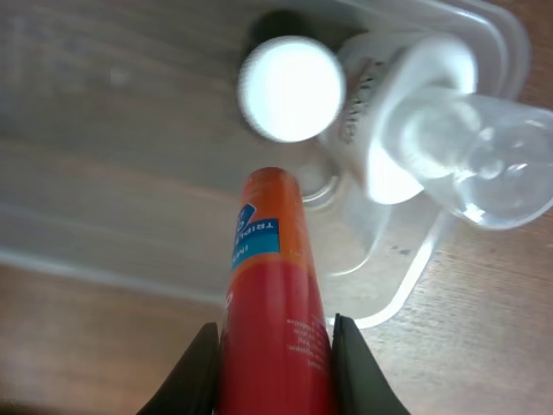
<question>the depth at pixel column 108, row 315 in cm?</question>
<answer>28.3 cm</answer>
<question>Would you say pixel column 286, row 81 sits under 30 cm away from the camera?</question>
<answer>Yes</answer>
<question>Need to know the nearer one: pixel column 100, row 110 or pixel column 114, row 307.</question>
<answer>Pixel column 100, row 110</answer>
<question>What depth does the camera see pixel column 425, row 293 at in cm?</question>
<answer>28.9 cm</answer>
<question>How far away does pixel column 280, row 158 sit from the point where this was shot in cm?</question>
<answer>23.8 cm</answer>
